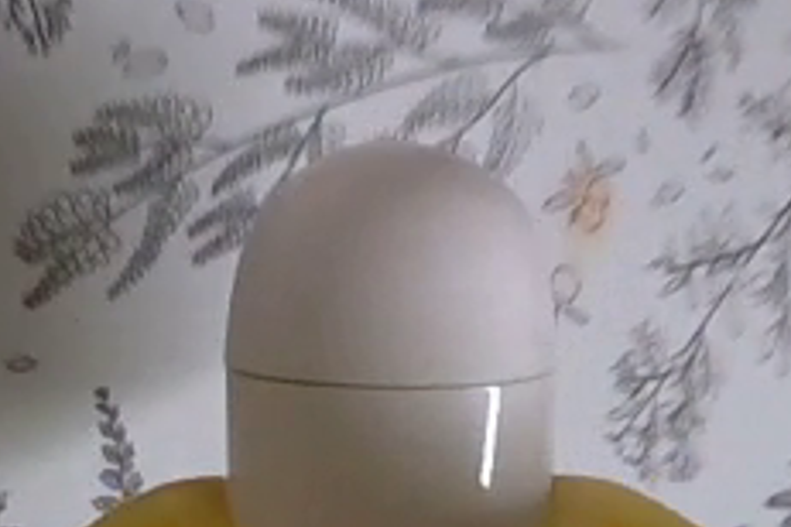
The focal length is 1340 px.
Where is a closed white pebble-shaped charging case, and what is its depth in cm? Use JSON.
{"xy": [395, 450], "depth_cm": 7.7}
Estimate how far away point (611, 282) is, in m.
0.207
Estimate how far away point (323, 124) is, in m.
0.181
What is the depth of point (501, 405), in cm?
8.0
